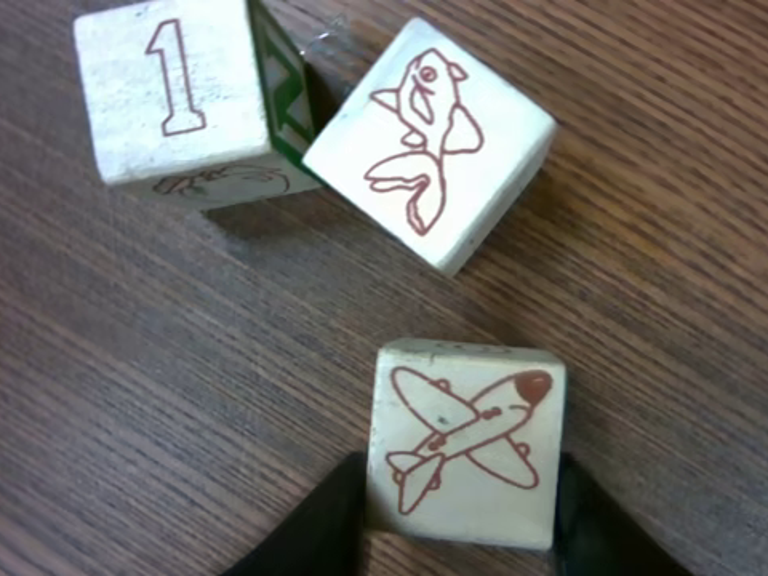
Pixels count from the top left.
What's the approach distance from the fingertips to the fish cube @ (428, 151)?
The forward offset of the fish cube @ (428, 151) from the gripper's fingertips along the gripper's axis is 1.3 centimeters.

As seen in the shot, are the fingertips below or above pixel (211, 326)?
The fingertips appear below pixel (211, 326) in the shot.

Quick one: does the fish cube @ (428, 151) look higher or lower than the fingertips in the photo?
The fish cube @ (428, 151) is higher in the photo.

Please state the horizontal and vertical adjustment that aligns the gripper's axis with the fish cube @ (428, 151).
To line the gripper up with the fish cube @ (428, 151) in its own frame, it should move 0.5 centimeters to the left and 5.6 centimeters up.

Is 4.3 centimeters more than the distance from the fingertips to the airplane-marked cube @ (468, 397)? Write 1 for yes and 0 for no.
1

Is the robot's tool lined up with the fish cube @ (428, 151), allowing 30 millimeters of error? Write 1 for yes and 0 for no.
0

